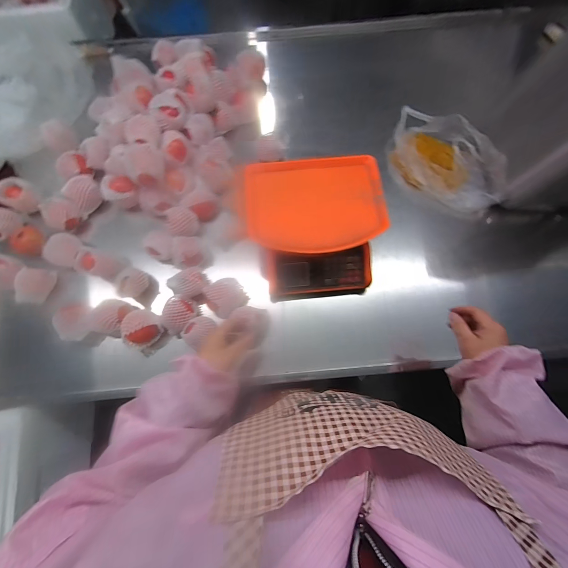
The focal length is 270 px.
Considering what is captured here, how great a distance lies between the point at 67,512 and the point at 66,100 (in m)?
1.016

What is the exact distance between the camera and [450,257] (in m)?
0.709

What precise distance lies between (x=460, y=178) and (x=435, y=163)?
7.2 centimetres

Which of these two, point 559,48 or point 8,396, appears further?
point 8,396

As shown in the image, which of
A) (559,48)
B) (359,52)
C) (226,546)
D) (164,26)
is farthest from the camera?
(164,26)

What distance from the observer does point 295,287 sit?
612 mm

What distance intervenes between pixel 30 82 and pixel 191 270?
0.701 meters

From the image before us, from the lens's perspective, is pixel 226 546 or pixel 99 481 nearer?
pixel 226 546

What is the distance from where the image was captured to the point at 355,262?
585 millimetres

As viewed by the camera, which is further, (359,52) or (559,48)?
(359,52)

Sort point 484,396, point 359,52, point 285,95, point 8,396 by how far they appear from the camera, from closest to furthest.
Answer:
1. point 484,396
2. point 8,396
3. point 359,52
4. point 285,95

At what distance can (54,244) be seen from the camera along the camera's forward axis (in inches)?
23.80

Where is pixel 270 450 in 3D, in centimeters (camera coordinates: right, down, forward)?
(-1.2, 14.4, 23.6)

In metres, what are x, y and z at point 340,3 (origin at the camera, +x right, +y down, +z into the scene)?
(0.288, -1.435, 1.392)

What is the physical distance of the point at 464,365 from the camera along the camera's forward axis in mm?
417

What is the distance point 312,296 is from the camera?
626 millimetres

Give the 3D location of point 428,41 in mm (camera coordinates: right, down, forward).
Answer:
(620, -1042, 1172)

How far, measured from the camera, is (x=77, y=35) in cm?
86.3

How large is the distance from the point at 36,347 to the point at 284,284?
3.324ft

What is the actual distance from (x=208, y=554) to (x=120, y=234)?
2.603ft

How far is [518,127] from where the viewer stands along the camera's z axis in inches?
25.38

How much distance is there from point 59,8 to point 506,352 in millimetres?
1406

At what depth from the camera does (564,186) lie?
23.60 inches
